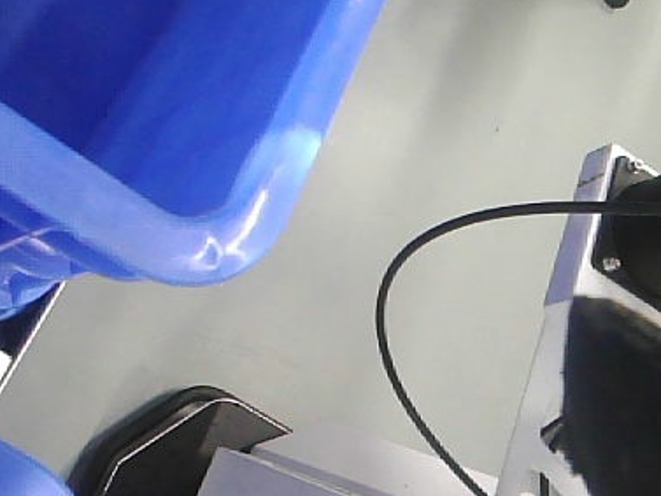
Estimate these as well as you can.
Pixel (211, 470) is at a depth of 937 millimeters.
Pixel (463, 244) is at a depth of 1415 millimeters.
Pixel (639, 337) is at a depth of 100 millimeters.
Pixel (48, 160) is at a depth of 162 millimeters.
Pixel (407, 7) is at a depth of 1456 millimeters.
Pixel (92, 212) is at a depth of 166 millimeters.
